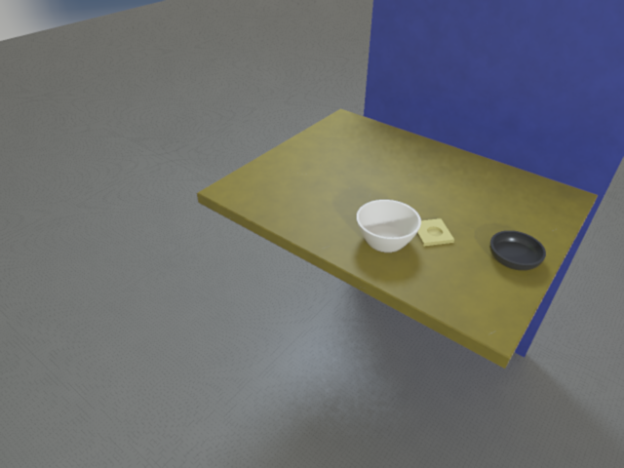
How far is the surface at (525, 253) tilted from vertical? 90 deg
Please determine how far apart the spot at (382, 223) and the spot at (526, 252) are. 27.7 centimetres
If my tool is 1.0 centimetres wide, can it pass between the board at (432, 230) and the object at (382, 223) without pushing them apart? Yep
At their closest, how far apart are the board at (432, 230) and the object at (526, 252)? 6.5 centimetres
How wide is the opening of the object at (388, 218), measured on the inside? 11.4 centimetres
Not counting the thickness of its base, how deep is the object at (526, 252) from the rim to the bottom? 1.9 centimetres
